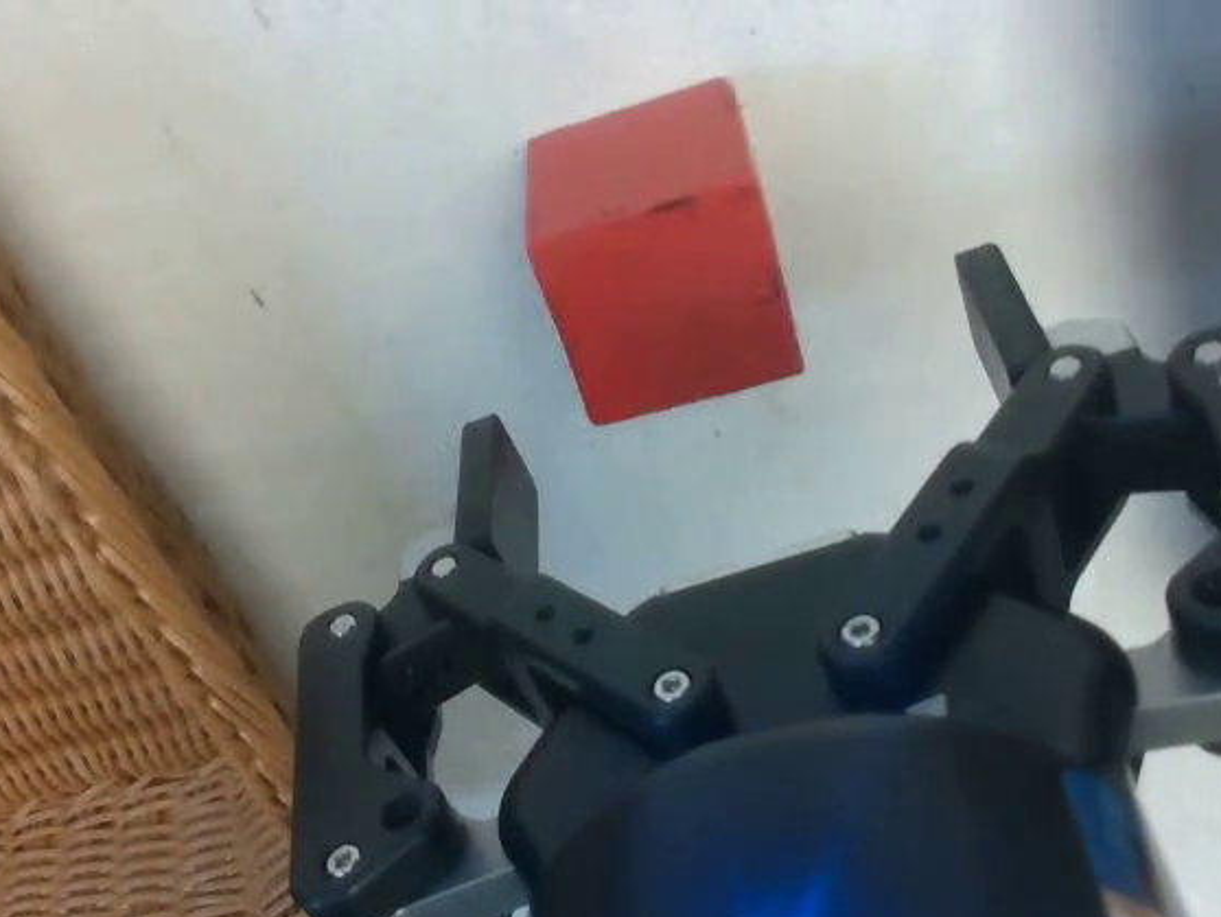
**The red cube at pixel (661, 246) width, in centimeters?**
About 4.8 cm, judging by the image.

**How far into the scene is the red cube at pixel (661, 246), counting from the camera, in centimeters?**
Around 26.6 cm.

